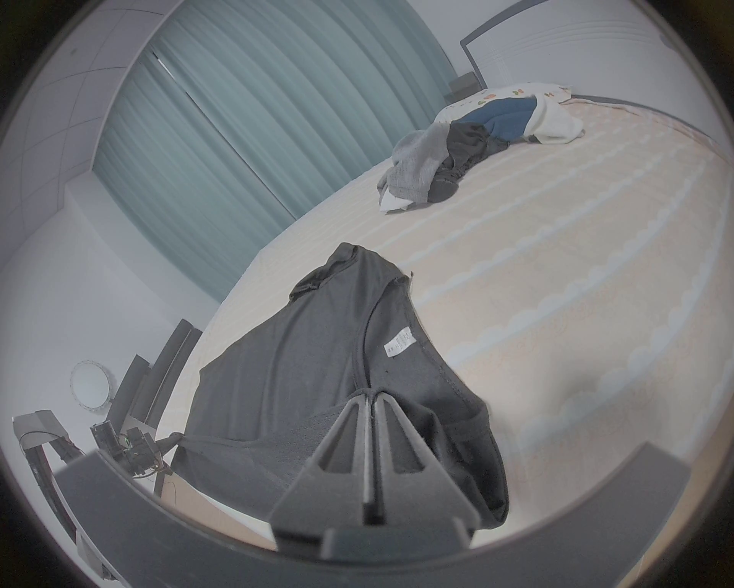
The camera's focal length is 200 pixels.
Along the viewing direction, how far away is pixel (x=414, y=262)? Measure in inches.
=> Somewhere near 10.4 in.
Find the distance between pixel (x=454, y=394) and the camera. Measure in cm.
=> It's about 13.1 cm away.
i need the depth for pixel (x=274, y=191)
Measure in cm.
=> The depth is 143.3 cm.
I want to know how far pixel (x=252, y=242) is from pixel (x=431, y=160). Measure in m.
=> roughly 1.875 m
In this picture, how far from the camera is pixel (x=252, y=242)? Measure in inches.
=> Around 67.8 in.
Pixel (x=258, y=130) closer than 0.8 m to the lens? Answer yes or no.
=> no
